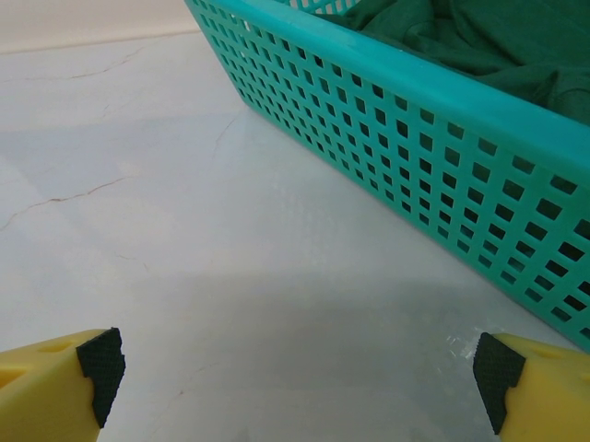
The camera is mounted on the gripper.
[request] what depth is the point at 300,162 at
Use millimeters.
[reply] 232 millimeters
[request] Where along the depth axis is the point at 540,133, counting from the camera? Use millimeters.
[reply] 77 millimeters
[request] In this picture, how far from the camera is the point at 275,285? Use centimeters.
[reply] 17.9 centimeters
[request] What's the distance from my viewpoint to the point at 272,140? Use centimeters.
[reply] 25.0 centimeters
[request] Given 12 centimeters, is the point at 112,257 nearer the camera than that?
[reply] No
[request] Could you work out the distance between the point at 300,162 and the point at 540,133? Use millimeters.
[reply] 164 millimeters
